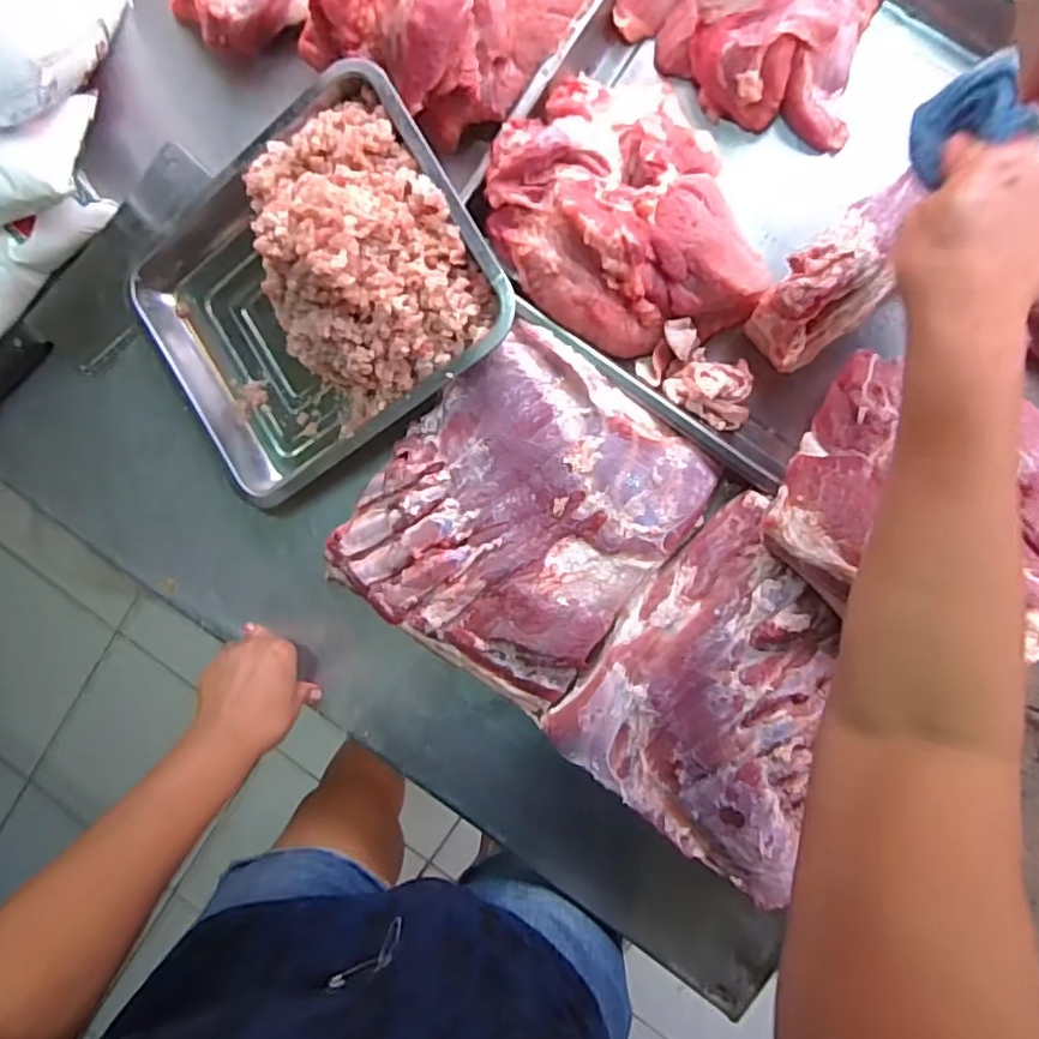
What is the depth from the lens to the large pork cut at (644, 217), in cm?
53.5
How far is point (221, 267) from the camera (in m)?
0.492
